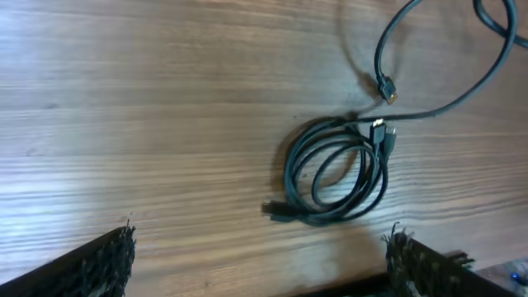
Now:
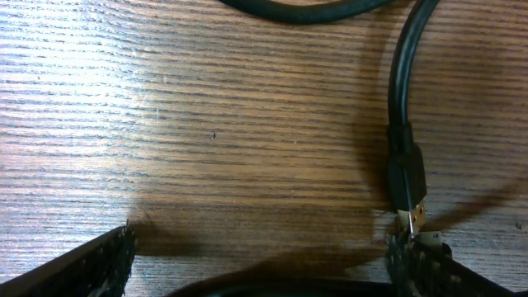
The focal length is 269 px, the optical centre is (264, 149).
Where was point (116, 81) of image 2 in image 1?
out of view
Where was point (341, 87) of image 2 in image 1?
out of view
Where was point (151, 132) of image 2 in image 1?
out of view
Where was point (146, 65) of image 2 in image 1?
out of view
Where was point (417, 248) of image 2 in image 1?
on the gripper
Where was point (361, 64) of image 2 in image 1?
out of view
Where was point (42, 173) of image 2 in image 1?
out of view
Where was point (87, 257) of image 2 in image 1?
on the gripper
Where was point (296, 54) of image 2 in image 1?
out of view
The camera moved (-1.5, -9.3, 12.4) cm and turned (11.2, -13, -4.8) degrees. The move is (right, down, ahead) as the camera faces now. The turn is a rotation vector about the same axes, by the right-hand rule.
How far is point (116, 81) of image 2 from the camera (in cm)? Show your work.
Match in image 1: out of view, so can't triangulate
Depth by eye ≈ 8.7 cm
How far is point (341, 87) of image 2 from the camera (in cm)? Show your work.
Match in image 1: out of view, so can't triangulate
Depth by eye ≈ 9.2 cm
